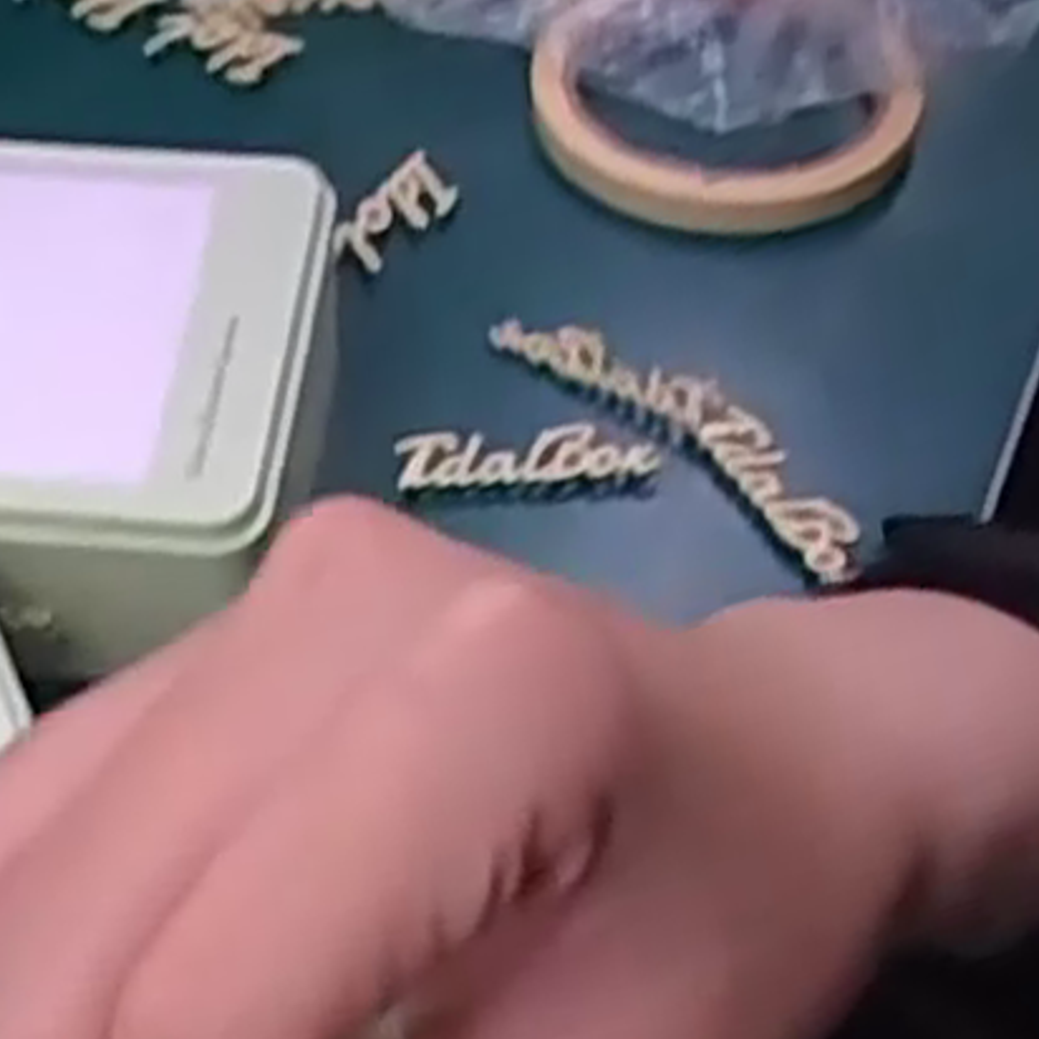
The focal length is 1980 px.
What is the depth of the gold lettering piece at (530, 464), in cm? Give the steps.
Edges: (398, 466), (662, 453)
Physical size ~ 5.7 cm
Size in the image = sqrt((662 - 398)**2 + (466 - 453)**2) = 264 px
Depth = focal length * physical size / size in the image = 1980 * 5.7 / 264 = 42.8 cm
